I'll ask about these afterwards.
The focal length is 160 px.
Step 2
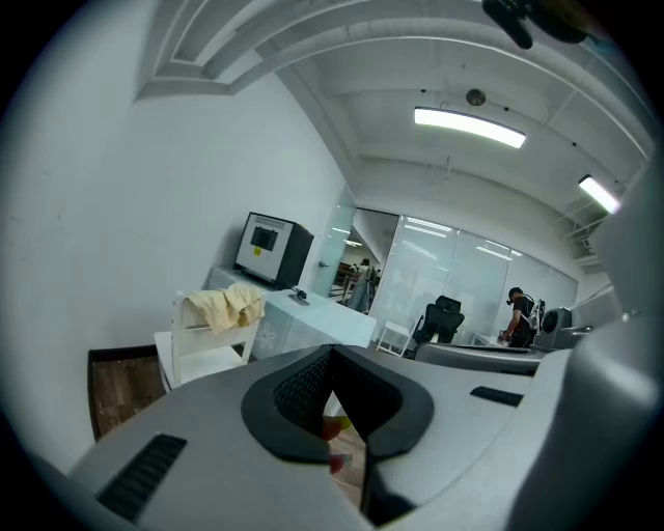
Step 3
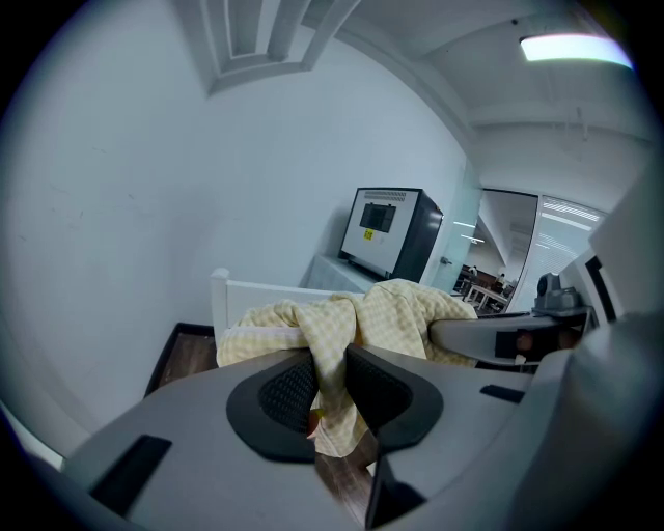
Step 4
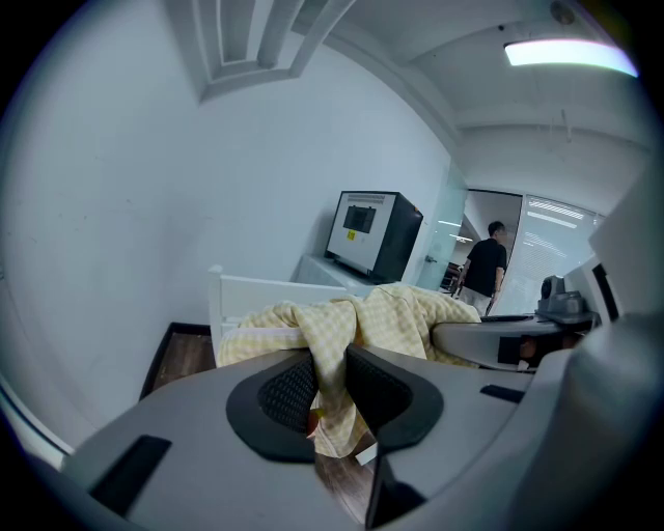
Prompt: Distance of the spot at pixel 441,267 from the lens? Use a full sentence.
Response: In this image, the depth of the spot at pixel 441,267 is roughly 2.15 meters.

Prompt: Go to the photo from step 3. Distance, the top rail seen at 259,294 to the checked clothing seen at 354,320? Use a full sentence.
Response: Going straight from the top rail seen at 259,294 to the checked clothing seen at 354,320 covers 0.19 meters.

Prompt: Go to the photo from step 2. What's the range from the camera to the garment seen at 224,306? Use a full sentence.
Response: The camera is separated from the garment seen at 224,306 by 0.44 meters.

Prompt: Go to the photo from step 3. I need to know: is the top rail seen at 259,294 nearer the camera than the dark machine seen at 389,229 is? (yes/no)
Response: Yes

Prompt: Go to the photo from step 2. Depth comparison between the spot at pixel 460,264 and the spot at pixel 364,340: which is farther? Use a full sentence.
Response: Out of the spot at pixel 460,264 and the spot at pixel 364,340, the one further from the camera is the spot at pixel 460,264.

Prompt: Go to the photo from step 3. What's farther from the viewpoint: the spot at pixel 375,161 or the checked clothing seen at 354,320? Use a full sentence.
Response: Depth comparison of the spot at pixel 375,161 and the checked clothing seen at 354,320: the farther is the spot at pixel 375,161.

